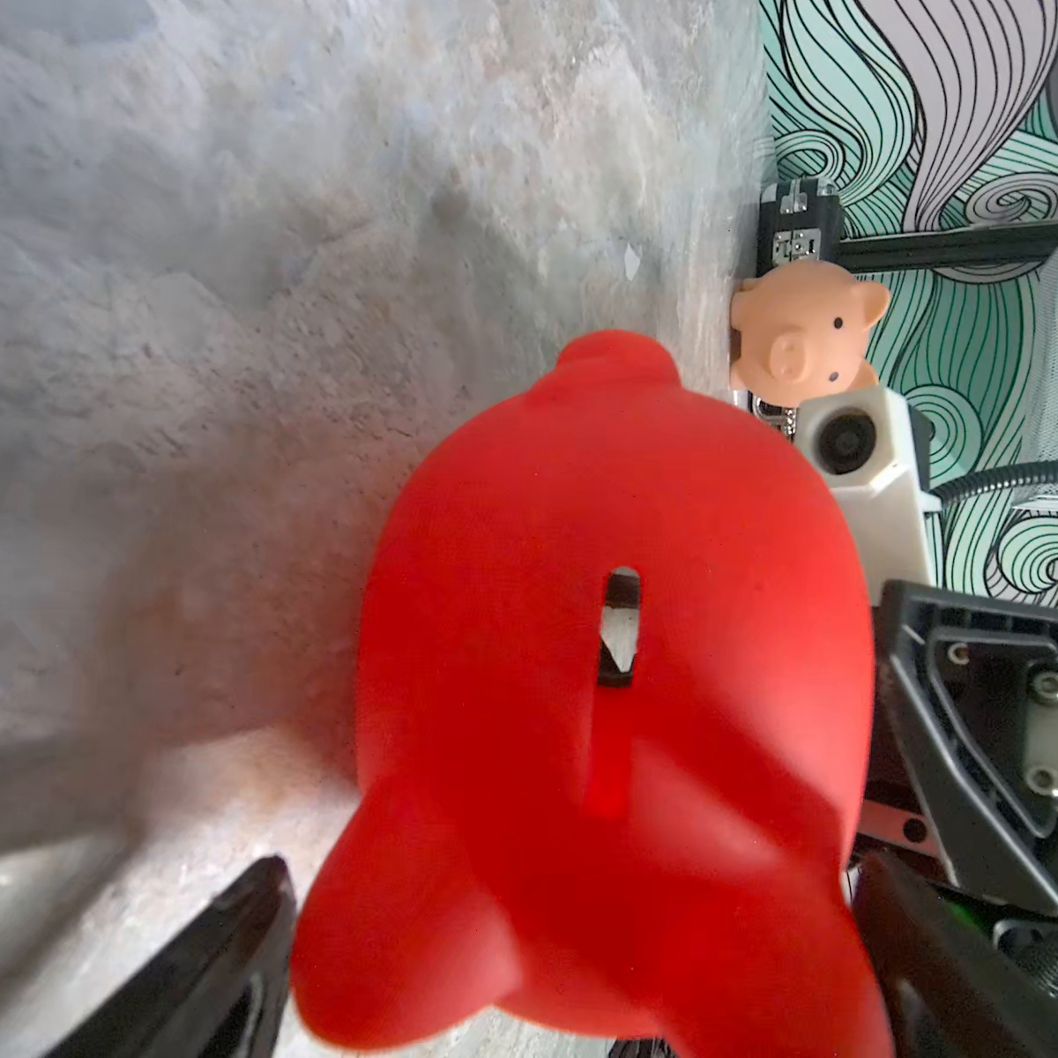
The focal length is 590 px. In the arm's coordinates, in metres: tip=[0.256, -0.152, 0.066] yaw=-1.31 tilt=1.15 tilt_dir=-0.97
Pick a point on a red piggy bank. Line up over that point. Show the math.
Red piggy bank: at (586, 861)
Where the gripper would land: (297, 785)
Gap right in the image: about -0.014 m (as if seen from straight overhead; perspective puts the point's pixel right of the landing spot)
Gap up in the image: about 0.014 m (as if seen from straight overhead; perspective puts the point's pixel below the landing spot)
Image right, in the arm's axes = (cos(yaw), sin(yaw)) = (cos(-1.31), sin(-1.31)) = (0.258, -0.966)
Image up, in the arm's axes = (-sin(yaw), cos(yaw)) = (0.966, 0.258)
Move = gap right * image right + gap up * image up = -0.014 * (0.258, -0.966) + 0.014 * (0.966, 0.258) = (0.010, 0.017) m
Target = tip + move = (0.256, -0.152) + (0.010, 0.017) = (0.266, -0.135) m
Distance to move = sqrt(0.010^2 + 0.017^2) = 0.01972 m
Lined up before moving (within 0.02 m)? 0.01972 < 0.02, so yes
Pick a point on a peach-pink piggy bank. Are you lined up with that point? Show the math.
Peach-pink piggy bank: at (803, 314)
Where the gripper would land: (297, 785)
Gap right in the image: about 0.414 m
Gap up in the image: about 0.151 m
Image right, in the arm's axes = (cos(yaw), sin(yaw)) = (cos(-1.31), sin(-1.31)) = (0.258, -0.966)
Image up, in the arm's axes = (-sin(yaw), cos(yaw)) = (0.966, 0.258)
Move = gap right * image right + gap up * image up = 0.414 * (0.258, -0.966) + 0.151 * (0.966, 0.258) = (0.253, -0.361) m
Target = tip + move = (0.256, -0.152) + (0.253, -0.361) = (0.509, -0.513) m
Distance to move = sqrt(0.253^2 + (-0.361)^2) = 0.441 m
Lined up (within 0.02 m)? 0.441 >= 0.02, so no
